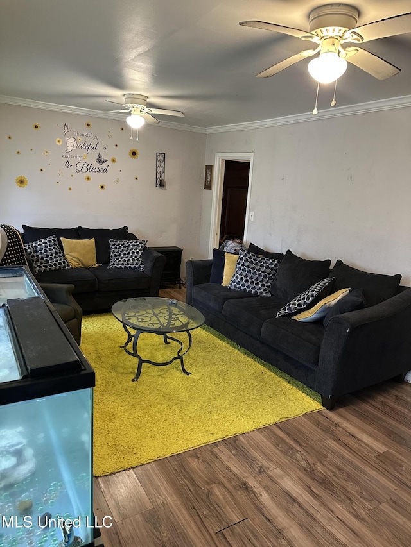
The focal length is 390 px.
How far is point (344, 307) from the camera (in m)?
2.98
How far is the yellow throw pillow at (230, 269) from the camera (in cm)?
447.3
